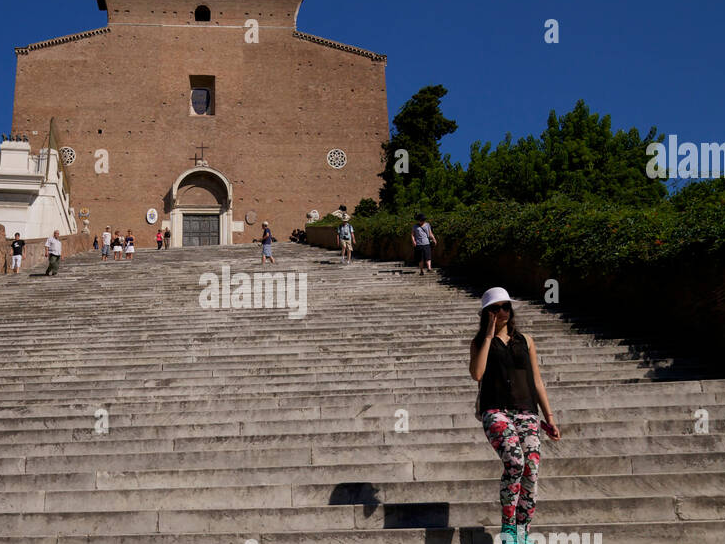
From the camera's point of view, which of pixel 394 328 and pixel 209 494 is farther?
pixel 394 328

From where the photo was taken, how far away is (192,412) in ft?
24.1

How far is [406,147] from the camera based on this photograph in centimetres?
3769

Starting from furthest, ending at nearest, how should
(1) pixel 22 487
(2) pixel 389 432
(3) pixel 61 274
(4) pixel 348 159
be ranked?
(4) pixel 348 159 → (3) pixel 61 274 → (2) pixel 389 432 → (1) pixel 22 487

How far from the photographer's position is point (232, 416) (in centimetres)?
727

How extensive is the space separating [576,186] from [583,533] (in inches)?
1030

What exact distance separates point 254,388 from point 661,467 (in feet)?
13.1

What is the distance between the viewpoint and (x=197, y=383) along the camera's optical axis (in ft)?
27.6

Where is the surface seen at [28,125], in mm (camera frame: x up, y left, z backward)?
(6857, 15493, -35559)

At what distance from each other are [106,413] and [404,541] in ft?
11.6

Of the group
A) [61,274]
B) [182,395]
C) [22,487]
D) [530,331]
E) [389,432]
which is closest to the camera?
[22,487]

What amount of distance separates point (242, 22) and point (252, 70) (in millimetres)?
2613

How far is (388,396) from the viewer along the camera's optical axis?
750cm

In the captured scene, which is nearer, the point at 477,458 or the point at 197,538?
the point at 197,538

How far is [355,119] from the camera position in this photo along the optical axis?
38.9 m

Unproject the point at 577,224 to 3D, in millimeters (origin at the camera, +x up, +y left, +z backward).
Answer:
(691, -3212, -12650)

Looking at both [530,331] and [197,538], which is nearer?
[197,538]

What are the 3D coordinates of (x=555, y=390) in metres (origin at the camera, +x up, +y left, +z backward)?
(-1.11, -1.77, -7.57)

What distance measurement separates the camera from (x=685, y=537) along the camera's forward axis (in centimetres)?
498

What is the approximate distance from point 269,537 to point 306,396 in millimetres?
2970

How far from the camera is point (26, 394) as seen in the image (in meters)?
8.00

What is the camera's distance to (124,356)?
31.8ft

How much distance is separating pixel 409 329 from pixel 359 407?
12.5 feet
